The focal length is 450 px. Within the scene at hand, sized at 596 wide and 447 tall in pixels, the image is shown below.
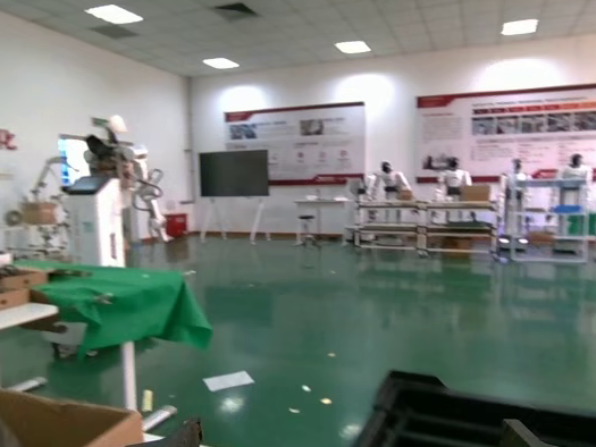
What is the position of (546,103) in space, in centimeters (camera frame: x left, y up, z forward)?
(-346.7, 167.5, 604.0)

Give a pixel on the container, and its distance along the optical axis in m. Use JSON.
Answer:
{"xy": [436, 446], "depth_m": 0.437}

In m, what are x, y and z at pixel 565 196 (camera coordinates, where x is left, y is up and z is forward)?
(-3.602, 0.364, 5.760)

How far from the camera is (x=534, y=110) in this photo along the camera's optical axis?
609.9 cm

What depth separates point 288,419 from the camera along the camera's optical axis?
214.3 centimetres

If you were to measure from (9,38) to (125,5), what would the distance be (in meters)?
1.63

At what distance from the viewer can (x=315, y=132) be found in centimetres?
745.7

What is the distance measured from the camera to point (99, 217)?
3.02 meters

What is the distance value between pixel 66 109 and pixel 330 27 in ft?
12.79

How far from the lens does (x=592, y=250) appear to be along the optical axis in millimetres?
5768

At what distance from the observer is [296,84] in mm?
7584

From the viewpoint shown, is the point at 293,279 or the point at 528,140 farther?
the point at 528,140

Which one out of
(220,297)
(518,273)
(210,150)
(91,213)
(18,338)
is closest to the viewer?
(91,213)

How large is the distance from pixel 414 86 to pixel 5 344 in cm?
604.2

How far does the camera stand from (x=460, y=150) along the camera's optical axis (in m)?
6.50

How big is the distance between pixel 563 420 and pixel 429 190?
21.388 feet

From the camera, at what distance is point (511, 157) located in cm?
622.5

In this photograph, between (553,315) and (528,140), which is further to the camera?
(528,140)
